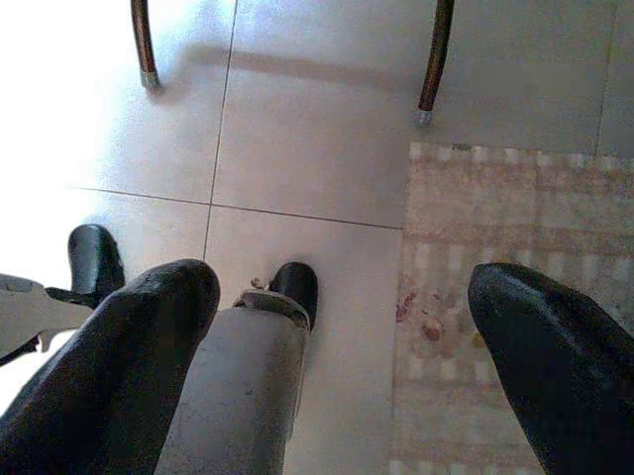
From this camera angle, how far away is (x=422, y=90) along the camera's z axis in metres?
0.562

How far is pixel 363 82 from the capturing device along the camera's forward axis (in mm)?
606

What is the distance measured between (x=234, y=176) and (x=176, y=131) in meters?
0.111

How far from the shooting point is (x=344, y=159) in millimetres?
610

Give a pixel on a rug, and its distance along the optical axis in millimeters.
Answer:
(446, 287), 618 millimeters

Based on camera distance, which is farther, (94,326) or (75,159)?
(75,159)

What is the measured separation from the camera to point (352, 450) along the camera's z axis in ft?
2.032

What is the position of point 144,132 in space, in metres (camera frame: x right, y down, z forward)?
(-0.263, -0.153, 0.606)

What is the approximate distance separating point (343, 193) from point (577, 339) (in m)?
0.551

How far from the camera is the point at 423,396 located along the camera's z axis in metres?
0.618

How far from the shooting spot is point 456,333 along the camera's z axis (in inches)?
24.35

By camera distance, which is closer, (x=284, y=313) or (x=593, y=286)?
(x=284, y=313)

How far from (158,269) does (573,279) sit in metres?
0.689

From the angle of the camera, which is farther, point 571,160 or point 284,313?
point 571,160

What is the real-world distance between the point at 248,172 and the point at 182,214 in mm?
118

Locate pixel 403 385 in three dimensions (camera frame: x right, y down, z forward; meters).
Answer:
(0.133, 0.235, 0.618)

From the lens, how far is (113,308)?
70 millimetres

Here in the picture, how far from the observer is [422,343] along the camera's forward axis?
24.34 inches
